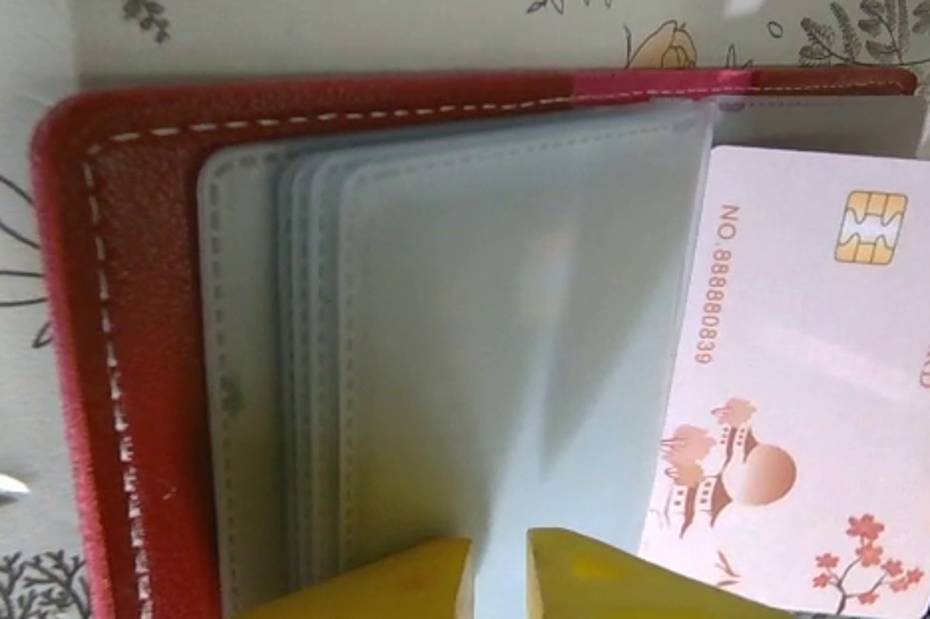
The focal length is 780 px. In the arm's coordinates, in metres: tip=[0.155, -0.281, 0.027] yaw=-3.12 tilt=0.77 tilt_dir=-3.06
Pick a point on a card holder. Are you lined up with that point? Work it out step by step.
Card holder: at (100, 405)
Where the gripper would land if lowered vertically: (483, 557)
Gap right in the image ≈ -0.036 m
Gap up in the image ≈ 0.036 m
Image right, in the arm's axes = (cos(yaw), sin(yaw)) = (cos(-3.12), sin(-3.12)) = (-1.000, -0.022)
Image up, in the arm's axes = (-sin(yaw), cos(yaw)) = (0.022, -1.000)
Move = gap right × image right + gap up × image up = -0.036 × (-1.000, -0.022) + 0.036 × (0.022, -1.000) = (0.037, -0.035) m
Goal = tip + move = (0.155, -0.281) + (0.037, -0.035) = (0.192, -0.316) m
Length of the move = √(0.037² + (-0.035)²) = 0.051 m
Lined up (within 0.02 m)? 0.051 ≥ 0.02, so no
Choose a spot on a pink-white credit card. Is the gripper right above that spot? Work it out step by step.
Pink-white credit card: at (847, 355)
Where the gripper would land if lowered vertically: (483, 557)
Gap right in the image ≈ 0.062 m
Gap up in the image ≈ 0.011 m
Image right, in the arm's axes = (cos(yaw), sin(yaw)) = (cos(-3.12), sin(-3.12)) = (-1.000, -0.022)
Image up, in the arm's axes = (-sin(yaw), cos(yaw)) = (0.022, -1.000)
Move = gap right × image right + gap up × image up = 0.062 × (-1.000, -0.022) + 0.011 × (0.022, -1.000) = (-0.062, -0.012) m
Goal = tip + move = (0.155, -0.281) + (-0.062, -0.012) = (0.093, -0.293) m
Length of the move = √((-0.062)² + (-0.012)²) = 0.063 m
Lined up (within 0.02 m)? 0.063 ≥ 0.02, so no
